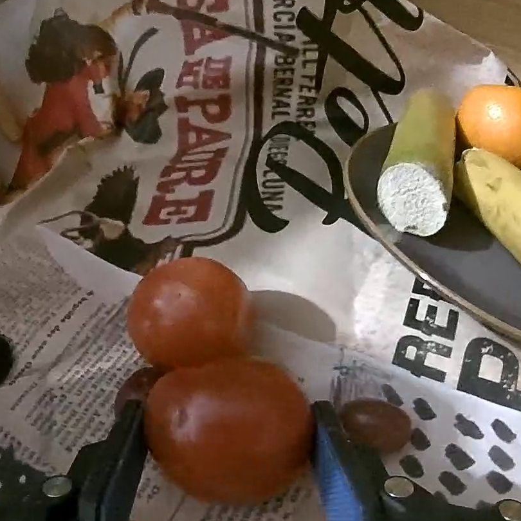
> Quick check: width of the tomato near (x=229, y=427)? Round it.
around 0.05 m
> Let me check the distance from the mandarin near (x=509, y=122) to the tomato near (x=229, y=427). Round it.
around 0.21 m
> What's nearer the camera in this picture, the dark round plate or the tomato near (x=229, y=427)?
the tomato
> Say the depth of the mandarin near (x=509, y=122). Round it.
around 0.15 m
